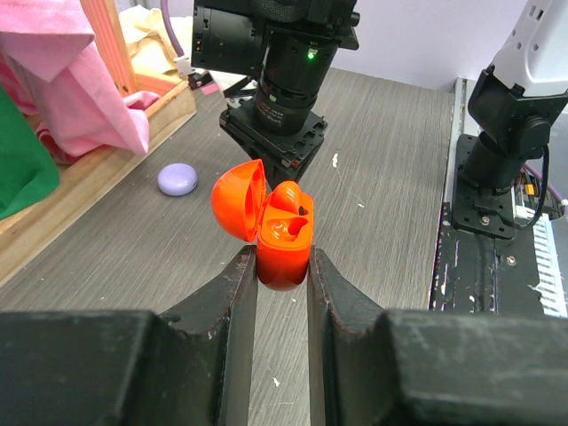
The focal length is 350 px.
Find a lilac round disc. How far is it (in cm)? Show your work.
Position in the image: (176, 177)
Opposite edges: (158, 179), (197, 179)
Span in the image = 197 − 158 = 39 px
Real span ≈ 4.7 cm
Depth = focal length × real span / span in the image = 350 × 4.7 / 39 = 42.2 cm
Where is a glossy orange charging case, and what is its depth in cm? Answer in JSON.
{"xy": [279, 217], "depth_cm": 13.7}
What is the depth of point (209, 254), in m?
0.380
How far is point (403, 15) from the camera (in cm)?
63.0
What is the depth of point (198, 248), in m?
0.383
